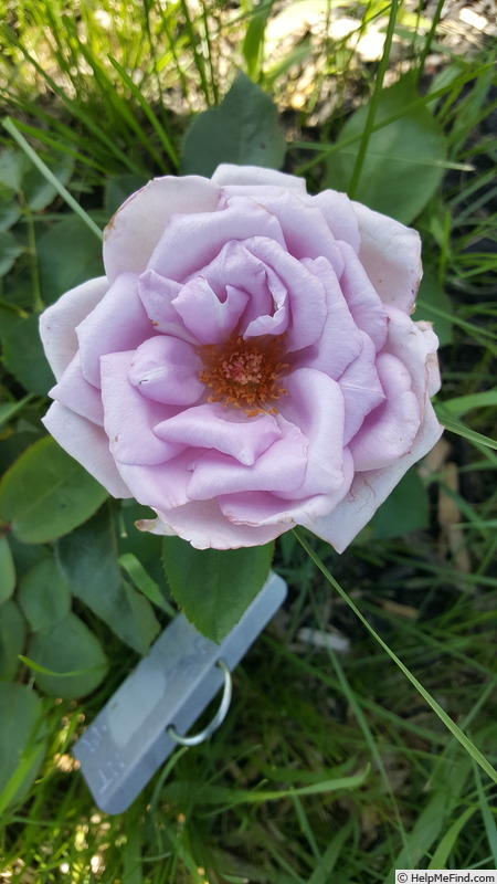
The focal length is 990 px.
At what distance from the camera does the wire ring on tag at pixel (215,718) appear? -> I'd estimate 28.1 centimeters.
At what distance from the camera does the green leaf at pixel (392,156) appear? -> I'd estimate 28.6 centimeters.
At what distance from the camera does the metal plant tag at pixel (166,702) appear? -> I'd estimate 29.6 centimeters.
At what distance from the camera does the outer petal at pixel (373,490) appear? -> I'd estimate 22.6 centimeters.
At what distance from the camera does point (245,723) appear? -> I'd estimate 34.8 centimeters.
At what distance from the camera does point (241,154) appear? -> I'd estimate 28.9 centimeters.
